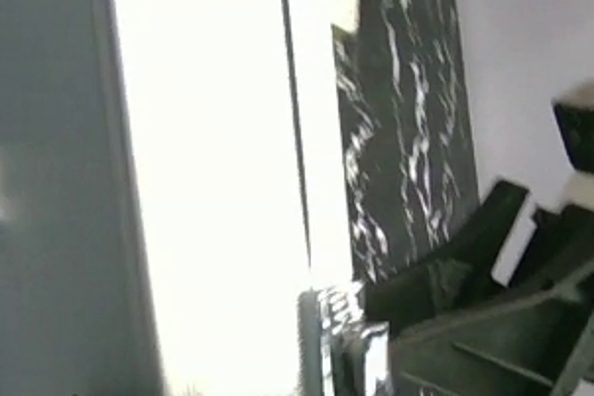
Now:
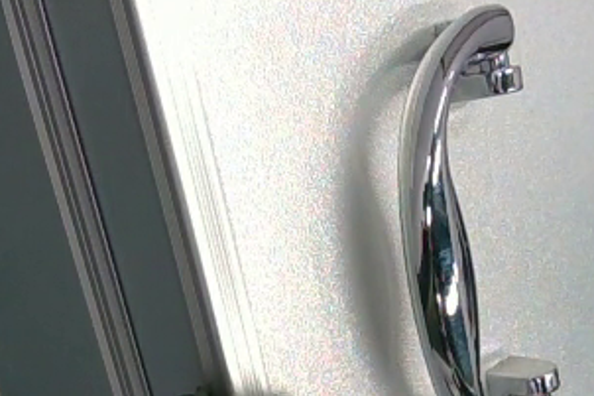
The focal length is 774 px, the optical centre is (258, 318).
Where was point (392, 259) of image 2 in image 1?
hidden
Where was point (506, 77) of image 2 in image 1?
hidden
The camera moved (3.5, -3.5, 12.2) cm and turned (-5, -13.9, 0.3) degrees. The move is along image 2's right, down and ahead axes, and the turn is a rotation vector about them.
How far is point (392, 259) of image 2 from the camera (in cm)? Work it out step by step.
Same point in image 1: hidden, so can't triangulate
Estimated depth ≈ 15.5 cm
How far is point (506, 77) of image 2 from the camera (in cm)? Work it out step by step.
Same point in image 1: hidden, so can't triangulate
Estimated depth ≈ 15.5 cm
